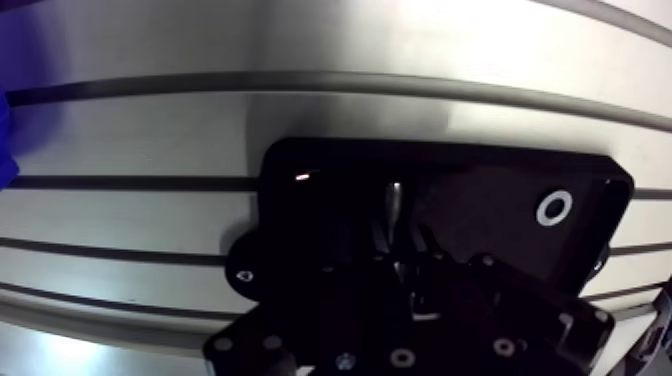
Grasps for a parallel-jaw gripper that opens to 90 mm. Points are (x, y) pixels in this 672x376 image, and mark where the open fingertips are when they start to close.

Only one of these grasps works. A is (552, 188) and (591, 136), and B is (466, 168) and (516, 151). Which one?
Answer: A

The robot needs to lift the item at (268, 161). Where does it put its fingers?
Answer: [[499, 185], [515, 133]]

